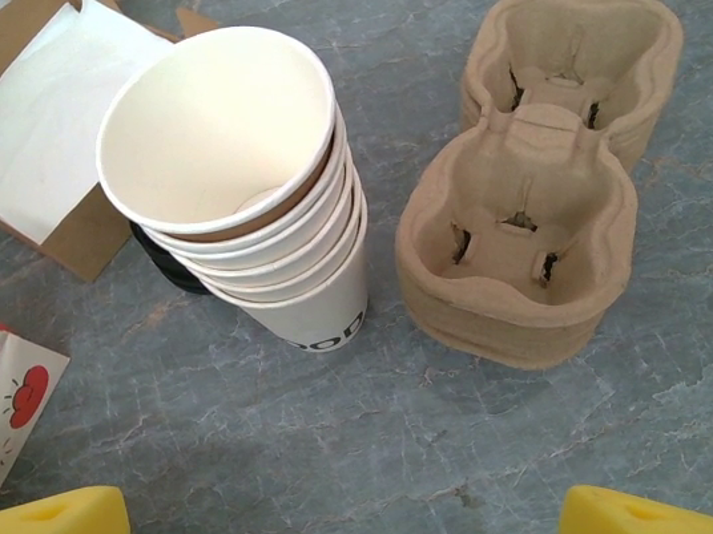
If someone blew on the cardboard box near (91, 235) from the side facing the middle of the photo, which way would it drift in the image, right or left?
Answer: left
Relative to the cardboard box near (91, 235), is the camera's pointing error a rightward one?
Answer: yes
